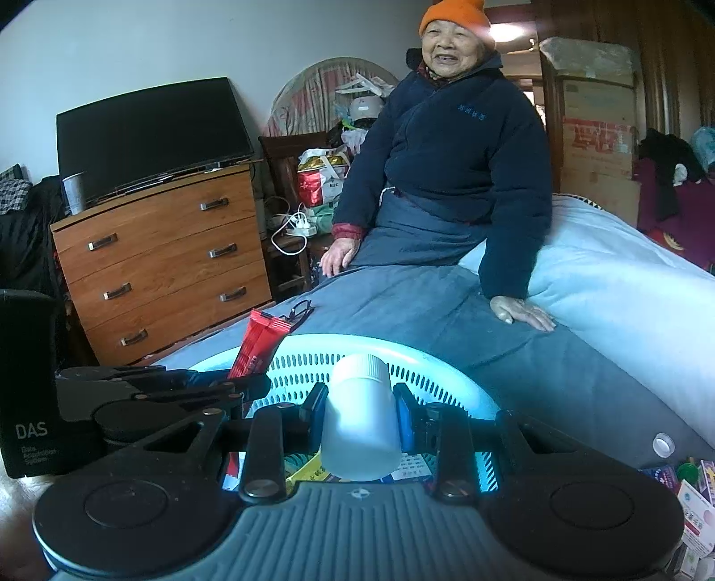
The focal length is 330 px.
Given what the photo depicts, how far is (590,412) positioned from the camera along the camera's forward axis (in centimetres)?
43.2

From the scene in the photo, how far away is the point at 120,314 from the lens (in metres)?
1.185

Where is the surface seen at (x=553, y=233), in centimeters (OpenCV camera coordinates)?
(48.2, -16.8, 74.5)

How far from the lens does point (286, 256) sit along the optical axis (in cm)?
168.4

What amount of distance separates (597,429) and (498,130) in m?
0.660

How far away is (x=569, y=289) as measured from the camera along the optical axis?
628mm

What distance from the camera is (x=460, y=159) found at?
0.744 m

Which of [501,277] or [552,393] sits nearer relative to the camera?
[552,393]

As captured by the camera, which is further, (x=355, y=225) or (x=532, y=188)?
(x=355, y=225)

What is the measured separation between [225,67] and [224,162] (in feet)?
1.992

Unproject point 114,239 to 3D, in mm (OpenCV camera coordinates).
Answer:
(-1048, -248, 1088)

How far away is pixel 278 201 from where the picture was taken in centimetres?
177.9

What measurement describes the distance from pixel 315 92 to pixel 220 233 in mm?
1097

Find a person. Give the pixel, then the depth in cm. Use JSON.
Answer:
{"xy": [452, 179], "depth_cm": 77.9}

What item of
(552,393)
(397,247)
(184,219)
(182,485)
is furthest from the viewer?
(184,219)

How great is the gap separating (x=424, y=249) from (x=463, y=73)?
0.506 metres

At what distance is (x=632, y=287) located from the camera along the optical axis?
0.493 m

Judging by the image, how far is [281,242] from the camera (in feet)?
5.333
